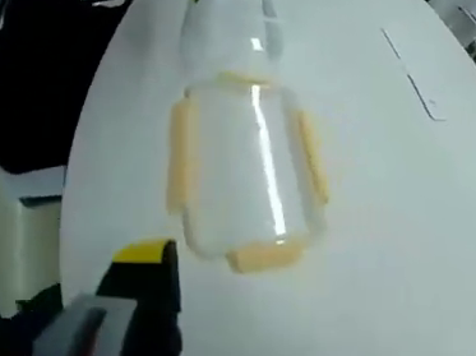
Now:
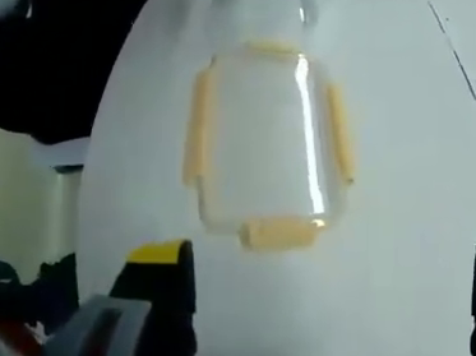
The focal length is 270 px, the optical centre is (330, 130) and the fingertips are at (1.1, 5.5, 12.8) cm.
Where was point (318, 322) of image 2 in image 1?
[313, 337]
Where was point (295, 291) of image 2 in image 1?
[287, 310]
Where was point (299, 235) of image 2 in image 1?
[284, 256]
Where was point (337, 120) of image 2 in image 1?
[309, 144]
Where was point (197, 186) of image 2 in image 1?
[181, 214]
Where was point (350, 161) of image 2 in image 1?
[324, 182]
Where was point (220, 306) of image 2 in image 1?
[214, 331]
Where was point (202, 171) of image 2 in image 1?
[186, 199]
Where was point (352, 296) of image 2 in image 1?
[342, 310]
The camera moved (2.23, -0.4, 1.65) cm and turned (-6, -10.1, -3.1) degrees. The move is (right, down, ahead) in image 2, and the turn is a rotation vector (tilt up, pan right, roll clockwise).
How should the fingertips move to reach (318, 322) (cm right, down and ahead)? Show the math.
Match in image 1: (313, 337)
Lens distortion: too large to triangulate
Depth by eye ~ 19.9 cm
Right of the camera ~ -1.1 cm
Down from the camera ~ 17.4 cm
From the fingertips = (right, down, depth) - fingertips = (-1.1, 17.4, 19.9) - (1.1, 5.5, 12.8) = (-2.2, 11.9, 7.1) cm
If I closed now, would that point be between the fingertips? no
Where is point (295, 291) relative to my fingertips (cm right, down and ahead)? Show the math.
Match in image 1: (287, 310)
Lens distortion: too large to triangulate
Depth by eye ~ 20.6 cm
Right of the camera ~ -3.1 cm
Down from the camera ~ 14.3 cm
From the fingertips = (right, down, depth) - fingertips = (-3.1, 14.3, 20.6) - (1.1, 5.5, 12.8) = (-4.2, 8.8, 7.8) cm
If I closed now, would that point be between the fingertips? no
